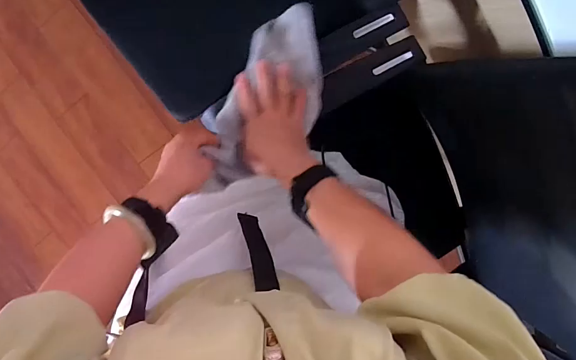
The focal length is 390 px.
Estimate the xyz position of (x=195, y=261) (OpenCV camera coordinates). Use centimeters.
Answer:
(-13.5, 11.8, 54.0)

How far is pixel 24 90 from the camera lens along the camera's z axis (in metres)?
1.072

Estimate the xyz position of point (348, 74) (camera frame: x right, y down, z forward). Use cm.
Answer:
(9.1, -15.6, 54.8)

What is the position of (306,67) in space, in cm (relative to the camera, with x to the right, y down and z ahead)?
(3.1, -16.2, 53.8)

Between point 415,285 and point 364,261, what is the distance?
9.1cm

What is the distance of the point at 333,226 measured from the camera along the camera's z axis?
392 millimetres

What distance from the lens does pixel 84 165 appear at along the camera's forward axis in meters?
1.136

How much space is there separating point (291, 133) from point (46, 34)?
1.046 m

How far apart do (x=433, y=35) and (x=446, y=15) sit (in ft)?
0.352

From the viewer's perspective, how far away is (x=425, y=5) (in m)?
0.699

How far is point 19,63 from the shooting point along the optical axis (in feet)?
3.452

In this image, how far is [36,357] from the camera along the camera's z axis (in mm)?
183

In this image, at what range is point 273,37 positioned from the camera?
0.538m

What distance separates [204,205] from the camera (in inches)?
27.32

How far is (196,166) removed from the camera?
480 millimetres
